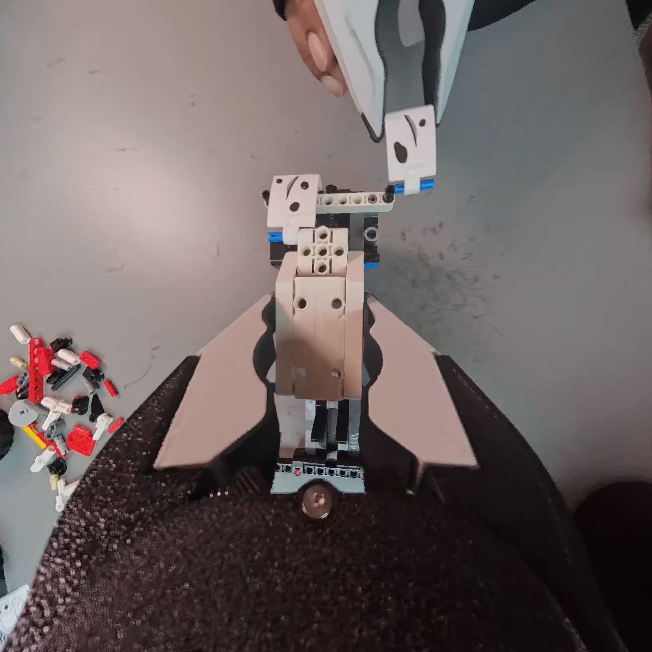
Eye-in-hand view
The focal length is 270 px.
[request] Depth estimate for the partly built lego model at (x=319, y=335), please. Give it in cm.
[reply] approximately 12 cm
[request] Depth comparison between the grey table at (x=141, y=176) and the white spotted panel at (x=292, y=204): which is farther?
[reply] the grey table
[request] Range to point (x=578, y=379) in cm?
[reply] approximately 19 cm
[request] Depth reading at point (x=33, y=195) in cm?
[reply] approximately 24 cm
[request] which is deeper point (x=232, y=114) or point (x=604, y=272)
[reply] point (x=232, y=114)
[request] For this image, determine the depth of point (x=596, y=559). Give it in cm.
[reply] approximately 17 cm
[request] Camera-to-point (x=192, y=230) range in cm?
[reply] approximately 23 cm
